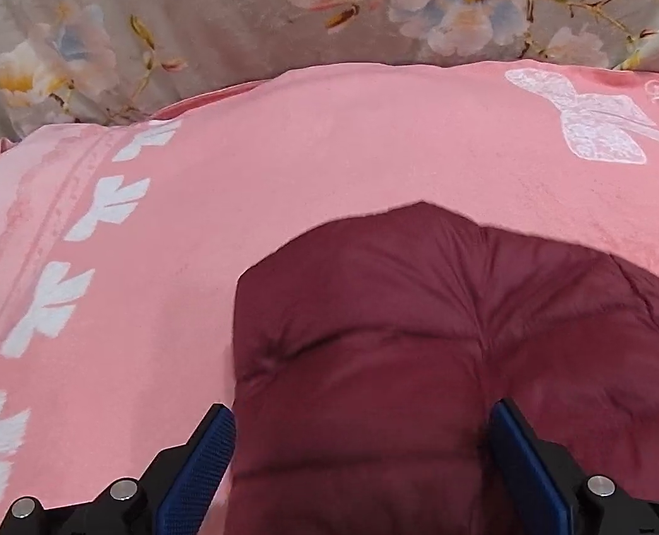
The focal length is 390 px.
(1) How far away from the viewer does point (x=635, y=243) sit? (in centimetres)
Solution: about 24.0 centimetres
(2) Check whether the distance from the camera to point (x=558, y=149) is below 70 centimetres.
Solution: yes
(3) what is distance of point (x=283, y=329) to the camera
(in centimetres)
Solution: about 15.5 centimetres
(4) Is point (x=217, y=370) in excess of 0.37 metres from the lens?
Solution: no
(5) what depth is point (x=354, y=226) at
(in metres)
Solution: about 0.172 metres
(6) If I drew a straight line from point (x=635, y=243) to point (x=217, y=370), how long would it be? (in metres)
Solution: about 0.322 metres
